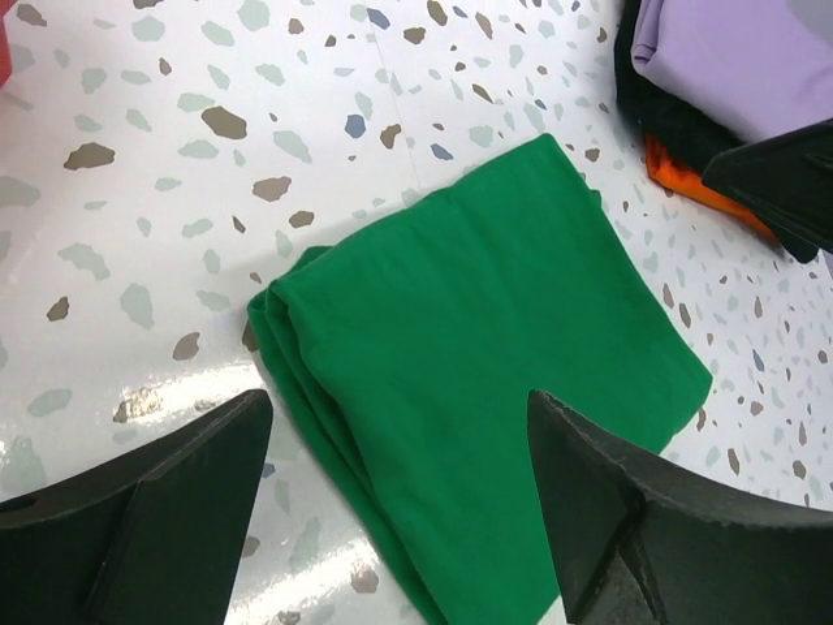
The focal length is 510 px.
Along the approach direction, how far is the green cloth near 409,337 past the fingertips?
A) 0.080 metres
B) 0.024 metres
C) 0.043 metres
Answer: A) 0.080 metres
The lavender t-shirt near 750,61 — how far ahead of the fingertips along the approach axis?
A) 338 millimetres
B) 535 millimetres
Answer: A) 338 millimetres
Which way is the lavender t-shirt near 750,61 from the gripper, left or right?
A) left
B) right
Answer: B) right
